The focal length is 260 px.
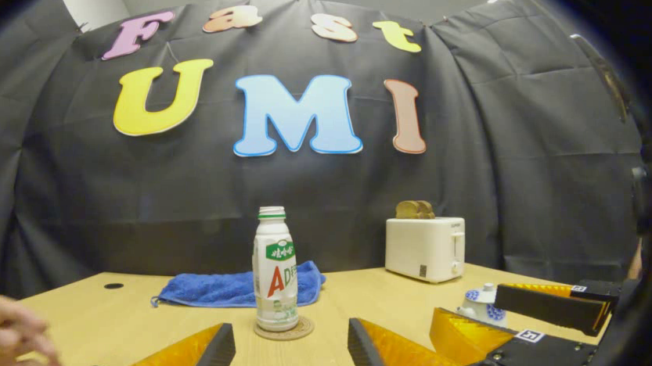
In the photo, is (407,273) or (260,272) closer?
(260,272)

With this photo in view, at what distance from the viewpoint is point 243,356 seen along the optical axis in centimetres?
24.0

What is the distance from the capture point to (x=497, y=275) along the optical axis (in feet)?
1.868

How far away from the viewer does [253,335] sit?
304 millimetres

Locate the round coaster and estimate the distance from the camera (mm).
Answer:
(283, 331), 321 mm

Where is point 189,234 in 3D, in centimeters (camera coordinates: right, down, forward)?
(-38.3, 15.6, 62.4)

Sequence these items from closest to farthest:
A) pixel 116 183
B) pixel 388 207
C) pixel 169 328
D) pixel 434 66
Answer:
pixel 169 328
pixel 116 183
pixel 388 207
pixel 434 66

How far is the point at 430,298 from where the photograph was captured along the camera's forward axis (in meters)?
0.464

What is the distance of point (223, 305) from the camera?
412 mm

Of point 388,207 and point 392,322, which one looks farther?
point 388,207

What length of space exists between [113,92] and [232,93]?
1.456ft

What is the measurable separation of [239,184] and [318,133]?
11.63 inches

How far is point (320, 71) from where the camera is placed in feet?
2.701

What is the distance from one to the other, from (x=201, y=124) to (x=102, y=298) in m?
0.599

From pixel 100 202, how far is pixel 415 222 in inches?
36.98

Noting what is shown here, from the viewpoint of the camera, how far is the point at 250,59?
0.750 meters

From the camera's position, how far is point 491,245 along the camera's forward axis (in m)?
0.927

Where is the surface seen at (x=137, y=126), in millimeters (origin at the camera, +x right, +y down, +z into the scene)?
(-562, -226, 604)

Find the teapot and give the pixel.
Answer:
(480,300)

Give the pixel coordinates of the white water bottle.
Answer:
(275, 271)
